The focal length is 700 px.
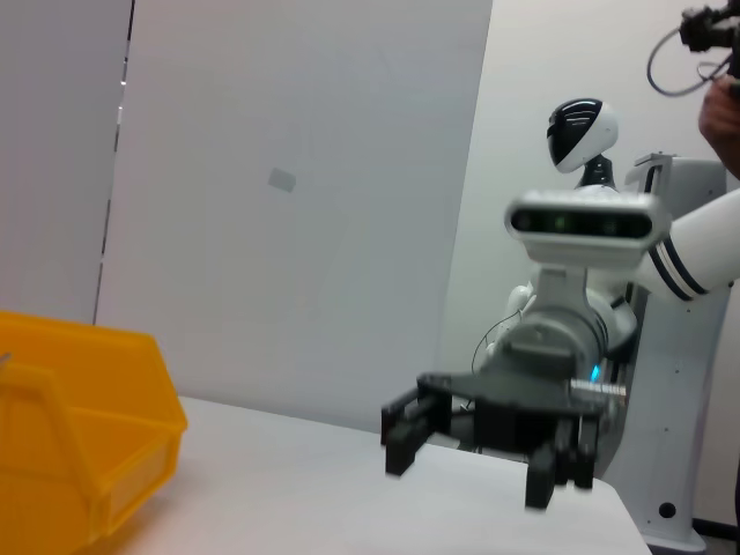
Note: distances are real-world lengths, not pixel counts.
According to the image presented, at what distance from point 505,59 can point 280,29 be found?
74.01 inches

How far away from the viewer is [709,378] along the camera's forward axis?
75.42 inches

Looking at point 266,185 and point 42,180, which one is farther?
point 266,185

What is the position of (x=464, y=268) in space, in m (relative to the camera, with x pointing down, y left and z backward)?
(-0.044, -0.375, -2.590)

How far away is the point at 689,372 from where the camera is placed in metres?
1.924

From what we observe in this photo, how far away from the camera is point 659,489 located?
6.448ft

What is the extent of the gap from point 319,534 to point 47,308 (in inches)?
16.32

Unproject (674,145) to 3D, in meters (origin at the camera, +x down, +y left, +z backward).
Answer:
(-0.474, -1.089, -2.481)

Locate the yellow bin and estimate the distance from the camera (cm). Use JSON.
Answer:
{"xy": [68, 450], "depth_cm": 38.5}

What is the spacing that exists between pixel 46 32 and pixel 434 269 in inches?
18.15

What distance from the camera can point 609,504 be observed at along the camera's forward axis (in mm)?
665

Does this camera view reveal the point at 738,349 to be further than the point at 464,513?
Yes

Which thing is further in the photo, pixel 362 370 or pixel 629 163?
pixel 629 163

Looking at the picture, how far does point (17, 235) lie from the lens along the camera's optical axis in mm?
682

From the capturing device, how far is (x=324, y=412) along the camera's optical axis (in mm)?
822

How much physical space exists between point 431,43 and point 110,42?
355 mm

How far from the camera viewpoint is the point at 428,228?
2.630ft

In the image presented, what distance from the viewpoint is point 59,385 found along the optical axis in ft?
1.259
